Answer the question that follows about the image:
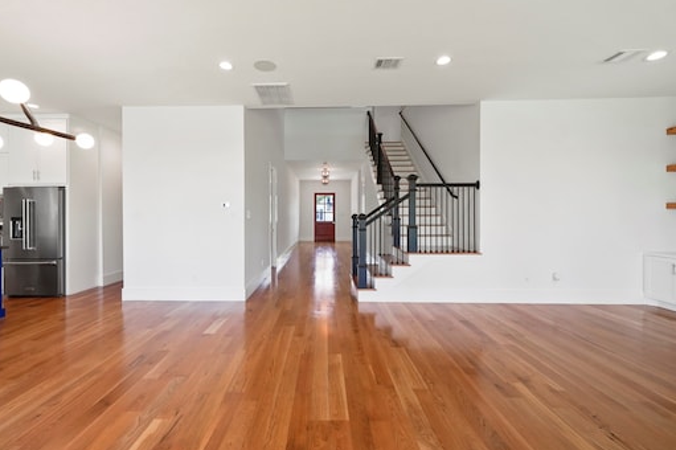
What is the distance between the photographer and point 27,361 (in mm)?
2663

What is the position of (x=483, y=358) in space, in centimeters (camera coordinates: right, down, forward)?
(127, 117, 301)

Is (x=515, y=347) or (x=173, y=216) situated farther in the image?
(x=173, y=216)

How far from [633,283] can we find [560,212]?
4.53 feet

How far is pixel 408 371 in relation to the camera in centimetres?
272

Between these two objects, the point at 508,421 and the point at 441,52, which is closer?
the point at 508,421

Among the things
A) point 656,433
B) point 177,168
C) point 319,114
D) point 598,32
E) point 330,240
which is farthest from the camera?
point 330,240

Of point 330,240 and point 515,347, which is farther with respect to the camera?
point 330,240

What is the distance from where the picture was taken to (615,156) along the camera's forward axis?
15.6ft

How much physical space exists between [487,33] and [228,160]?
11.5 feet

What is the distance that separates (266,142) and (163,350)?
4.26 metres

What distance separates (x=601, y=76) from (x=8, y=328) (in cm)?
740

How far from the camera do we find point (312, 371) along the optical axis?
266 centimetres

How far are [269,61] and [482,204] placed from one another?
11.5ft

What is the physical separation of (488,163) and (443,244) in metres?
1.55

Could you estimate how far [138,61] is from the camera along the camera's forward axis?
120 inches

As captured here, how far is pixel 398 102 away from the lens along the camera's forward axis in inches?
182

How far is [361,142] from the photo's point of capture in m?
8.97

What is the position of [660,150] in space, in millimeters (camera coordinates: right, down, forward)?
(4478, -1069, 4773)

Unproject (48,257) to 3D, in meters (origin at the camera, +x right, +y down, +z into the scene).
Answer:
(-4.55, 0.50, 4.72)

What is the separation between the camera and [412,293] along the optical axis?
4772 mm

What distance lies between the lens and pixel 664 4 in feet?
8.15

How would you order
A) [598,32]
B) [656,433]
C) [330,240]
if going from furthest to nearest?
[330,240] → [598,32] → [656,433]
